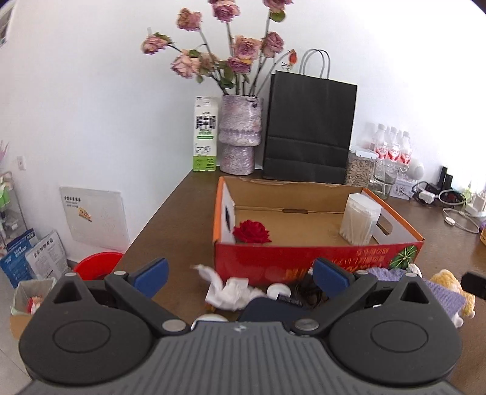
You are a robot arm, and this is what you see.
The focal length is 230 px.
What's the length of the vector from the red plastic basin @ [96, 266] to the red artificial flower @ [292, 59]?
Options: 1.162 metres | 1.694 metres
1.162 metres

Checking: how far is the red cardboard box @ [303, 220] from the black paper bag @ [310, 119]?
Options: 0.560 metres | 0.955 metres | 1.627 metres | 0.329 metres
0.329 metres

